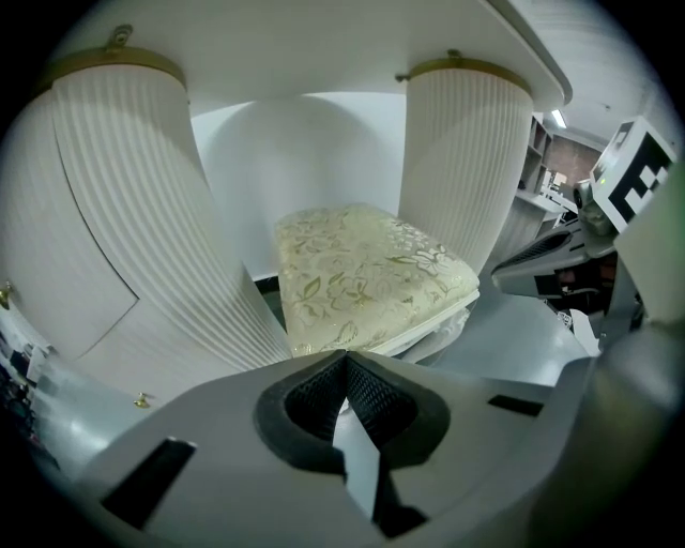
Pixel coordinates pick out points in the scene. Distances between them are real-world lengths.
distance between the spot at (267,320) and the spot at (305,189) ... 17 inches.
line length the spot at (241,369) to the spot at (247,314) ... 4 inches.
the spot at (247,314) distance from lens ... 11 inches.
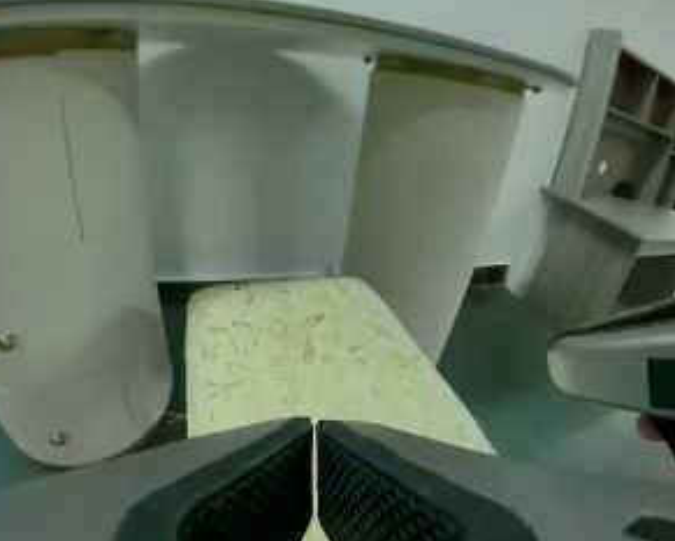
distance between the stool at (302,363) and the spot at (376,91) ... 18 inches.
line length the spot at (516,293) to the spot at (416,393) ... 51 inches.
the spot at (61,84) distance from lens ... 11 inches.
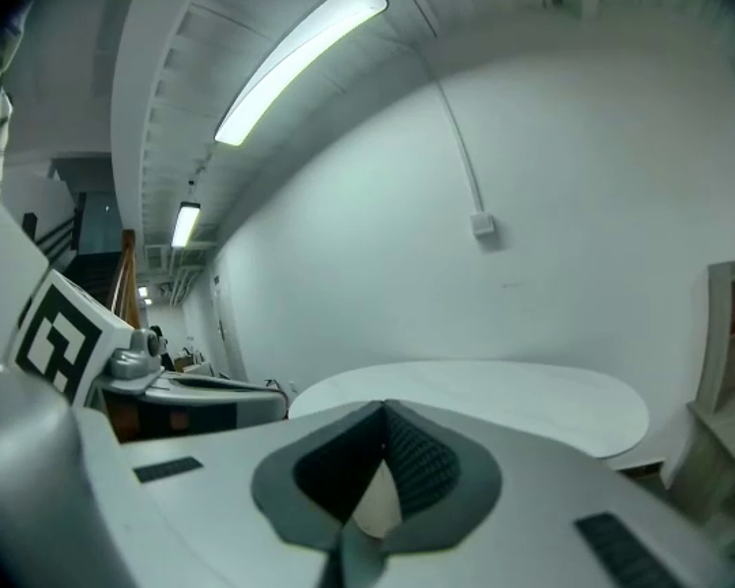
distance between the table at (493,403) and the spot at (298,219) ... 61 inches.
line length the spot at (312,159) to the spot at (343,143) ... 12 inches.
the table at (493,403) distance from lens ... 19 inches.
